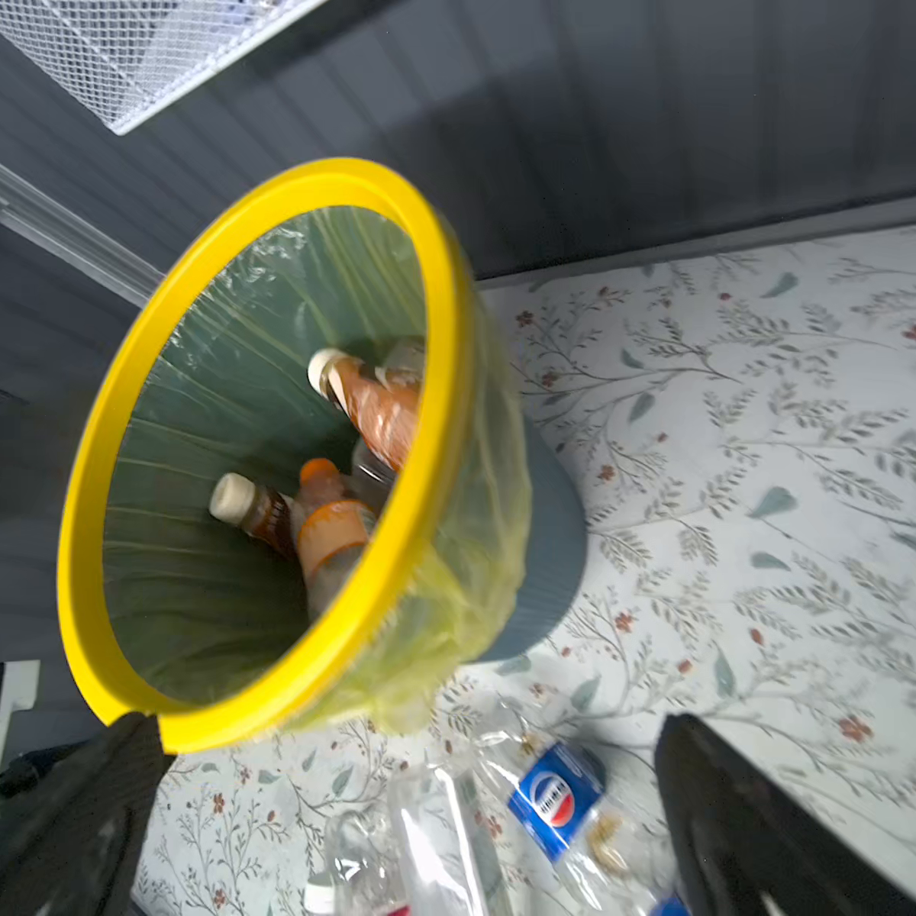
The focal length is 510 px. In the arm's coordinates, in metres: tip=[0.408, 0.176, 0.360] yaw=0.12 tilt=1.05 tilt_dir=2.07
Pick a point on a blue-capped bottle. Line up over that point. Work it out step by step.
Blue-capped bottle: at (611, 856)
Going straight down, the gripper lands at: (678, 727)
Gap right in the image ~ -0.059 m
Gap up in the image ~ -0.074 m
Image right, in the arm's axes = (cos(yaw), sin(yaw)) = (cos(0.12), sin(0.12)) = (0.993, 0.120)
Image up, in the arm's axes = (-sin(yaw), cos(yaw)) = (-0.120, 0.993)
Move = gap right * image right + gap up * image up = -0.059 * (0.993, 0.120) + (-0.074) * (-0.120, 0.993) = (-0.050, -0.081) m
Target = tip + move = (0.408, 0.176) + (-0.050, -0.081) = (0.358, 0.095) m
Distance to move = sqrt((-0.050)**2 + (-0.081)**2) = 0.095 m
Lined up to begin with (within 0.02 m)? 0.095 >= 0.02, so no
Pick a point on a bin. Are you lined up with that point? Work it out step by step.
Bin: at (331, 262)
Going straight down, the gripper lands at: (678, 727)
Gap right in the image ~ -0.108 m
Gap up in the image ~ 0.243 m
Image right, in the arm's axes = (cos(yaw), sin(yaw)) = (cos(0.12), sin(0.12)) = (0.993, 0.120)
Image up, in the arm's axes = (-sin(yaw), cos(yaw)) = (-0.120, 0.993)
Move = gap right * image right + gap up * image up = -0.108 * (0.993, 0.120) + 0.243 * (-0.120, 0.993) = (-0.136, 0.228) m
Target = tip + move = (0.408, 0.176) + (-0.136, 0.228) = (0.272, 0.404) m
Distance to move = sqrt((-0.136)**2 + 0.228**2) = 0.265 m
Lined up (within 0.02 m)? 0.265 >= 0.02, so no
